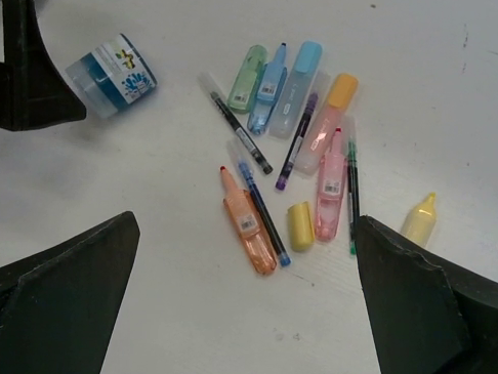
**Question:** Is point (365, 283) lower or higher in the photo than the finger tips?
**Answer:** lower

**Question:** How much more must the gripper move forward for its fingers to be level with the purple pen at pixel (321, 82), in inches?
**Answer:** 11.0 inches

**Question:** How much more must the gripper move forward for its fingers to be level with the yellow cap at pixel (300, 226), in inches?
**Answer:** 4.7 inches

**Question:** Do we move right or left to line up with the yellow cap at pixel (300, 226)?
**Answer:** right

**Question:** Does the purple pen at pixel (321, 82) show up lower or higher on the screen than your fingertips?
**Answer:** higher

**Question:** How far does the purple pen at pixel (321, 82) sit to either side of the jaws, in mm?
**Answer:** right 70 millimeters

